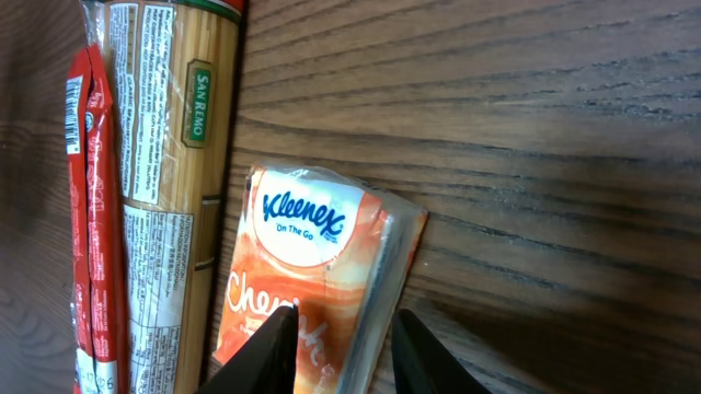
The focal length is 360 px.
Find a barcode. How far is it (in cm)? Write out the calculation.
Location: (73, 83)
Opposite edges: (72, 153), (74, 78)
Apparent size = √((74 − 72)² + (153 − 78)²) = 75 px
Physical size ≈ 3.2 cm
Distance from the camera = focal length × physical size ÷ apparent size = 360 × 3.2 ÷ 75 = 15.4 cm
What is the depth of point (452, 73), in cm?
10.3
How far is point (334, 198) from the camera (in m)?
0.098
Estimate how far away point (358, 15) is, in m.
0.120
